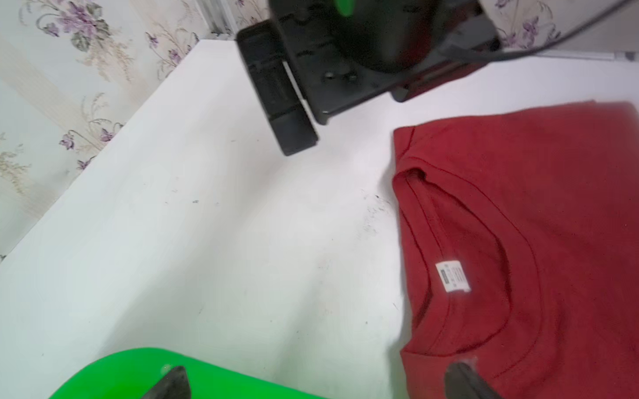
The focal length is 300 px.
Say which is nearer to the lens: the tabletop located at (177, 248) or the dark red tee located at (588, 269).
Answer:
dark red tee
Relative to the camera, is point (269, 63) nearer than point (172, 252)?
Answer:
yes
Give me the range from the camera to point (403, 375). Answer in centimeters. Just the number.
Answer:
21.8
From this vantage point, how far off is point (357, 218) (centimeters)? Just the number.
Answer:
29.3
